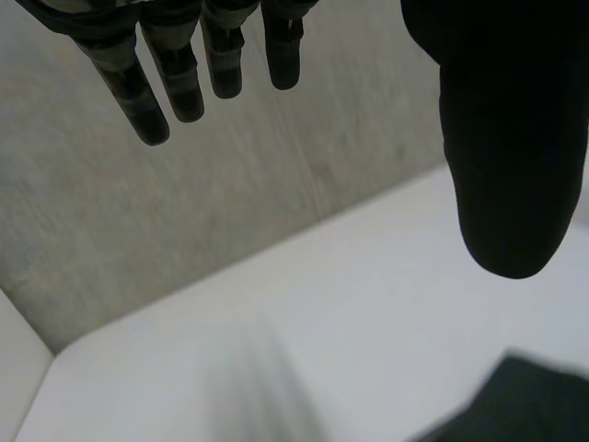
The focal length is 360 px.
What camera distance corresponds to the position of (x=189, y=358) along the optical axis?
0.514m

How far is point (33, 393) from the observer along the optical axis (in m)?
0.550

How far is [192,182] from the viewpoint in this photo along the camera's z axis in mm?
651

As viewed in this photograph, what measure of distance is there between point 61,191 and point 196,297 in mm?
284

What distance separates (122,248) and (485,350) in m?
0.582

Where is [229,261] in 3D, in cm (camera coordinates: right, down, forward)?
(-12.9, 7.3, 71.3)

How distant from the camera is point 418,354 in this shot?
0.425 meters

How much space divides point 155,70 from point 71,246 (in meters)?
0.328

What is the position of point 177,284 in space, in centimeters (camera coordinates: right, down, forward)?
(-22.6, 11.5, 69.0)

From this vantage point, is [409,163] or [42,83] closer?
[42,83]

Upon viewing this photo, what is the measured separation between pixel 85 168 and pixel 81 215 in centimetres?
8.0

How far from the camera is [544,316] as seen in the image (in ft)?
1.387

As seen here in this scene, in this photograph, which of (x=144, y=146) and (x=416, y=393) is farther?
(x=144, y=146)

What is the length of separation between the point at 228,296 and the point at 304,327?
6.88 inches

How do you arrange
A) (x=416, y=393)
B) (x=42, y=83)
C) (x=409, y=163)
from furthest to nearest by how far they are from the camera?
(x=409, y=163), (x=42, y=83), (x=416, y=393)

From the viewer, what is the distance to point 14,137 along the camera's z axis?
54.6 cm

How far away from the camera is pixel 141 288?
0.672 meters

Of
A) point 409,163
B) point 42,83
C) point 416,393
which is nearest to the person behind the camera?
point 416,393

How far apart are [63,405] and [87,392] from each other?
3.5 centimetres

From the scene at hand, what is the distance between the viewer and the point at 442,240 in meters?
0.589

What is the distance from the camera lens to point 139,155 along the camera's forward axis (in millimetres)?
609

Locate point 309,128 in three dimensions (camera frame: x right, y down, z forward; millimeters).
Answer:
(28, -184, 694)
